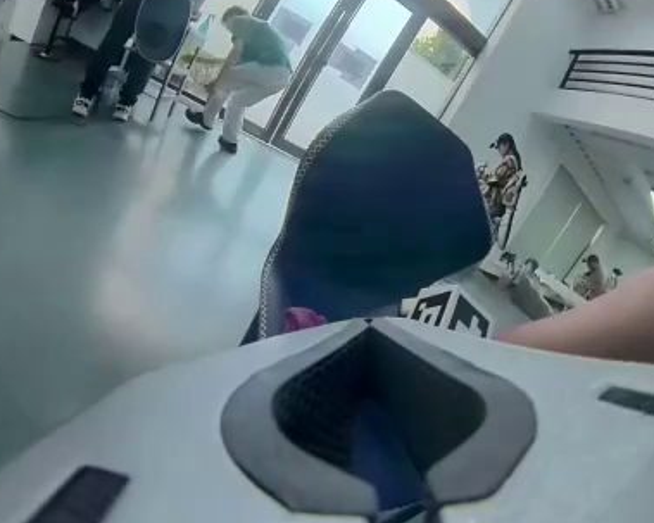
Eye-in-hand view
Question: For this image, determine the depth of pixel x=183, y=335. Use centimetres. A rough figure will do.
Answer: ~77 cm

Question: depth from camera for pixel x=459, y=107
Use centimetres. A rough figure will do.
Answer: ~251 cm

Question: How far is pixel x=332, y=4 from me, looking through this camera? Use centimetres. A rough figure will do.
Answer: ~196 cm

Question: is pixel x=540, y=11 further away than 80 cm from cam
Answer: yep

